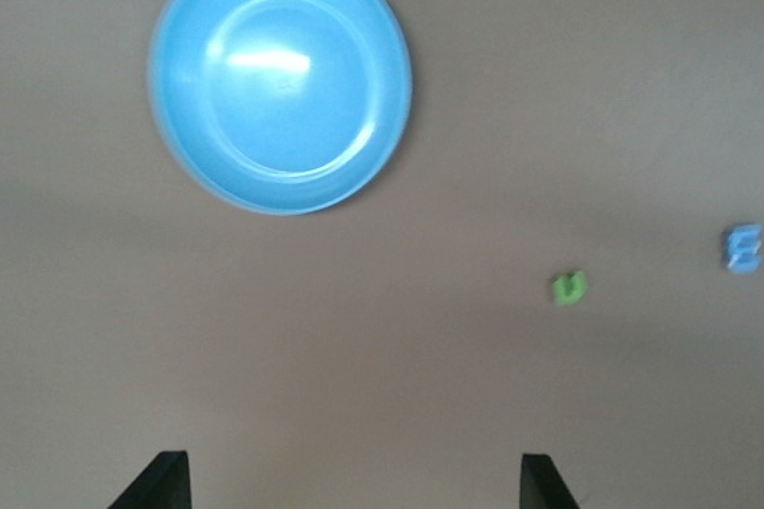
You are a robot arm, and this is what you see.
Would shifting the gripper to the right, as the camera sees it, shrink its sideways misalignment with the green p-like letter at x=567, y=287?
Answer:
Yes
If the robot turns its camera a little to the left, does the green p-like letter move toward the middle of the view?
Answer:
No
